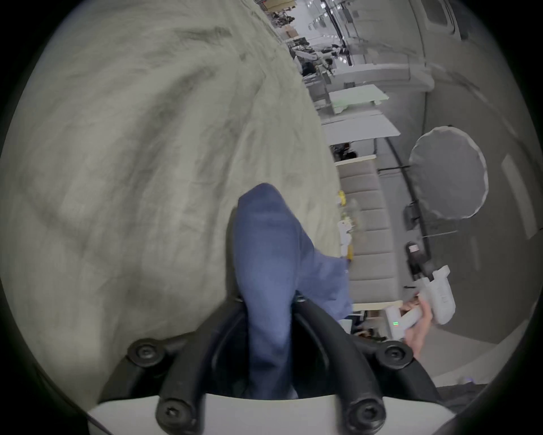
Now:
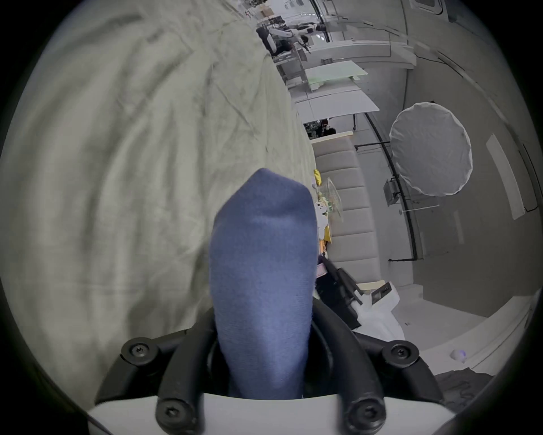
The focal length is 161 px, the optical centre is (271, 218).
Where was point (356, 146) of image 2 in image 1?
[378, 170]
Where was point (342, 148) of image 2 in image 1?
[365, 171]
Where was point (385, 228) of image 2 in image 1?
[402, 254]
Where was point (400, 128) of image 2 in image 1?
[419, 153]
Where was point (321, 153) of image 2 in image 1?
[345, 175]
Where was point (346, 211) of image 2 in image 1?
[368, 232]
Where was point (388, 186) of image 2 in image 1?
[407, 211]
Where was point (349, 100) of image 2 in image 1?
[371, 124]
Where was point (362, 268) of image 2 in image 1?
[381, 287]
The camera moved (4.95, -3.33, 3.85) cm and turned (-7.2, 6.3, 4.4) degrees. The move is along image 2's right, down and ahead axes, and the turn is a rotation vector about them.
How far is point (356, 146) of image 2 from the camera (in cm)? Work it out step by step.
Match in image 1: (378, 170)
Lens distortion: too large to triangulate
Depth by eye ≈ 147.2 cm
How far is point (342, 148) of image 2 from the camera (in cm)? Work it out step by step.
Match in image 1: (365, 171)
Lens distortion: too large to triangulate
Depth by eye ≈ 111.0 cm
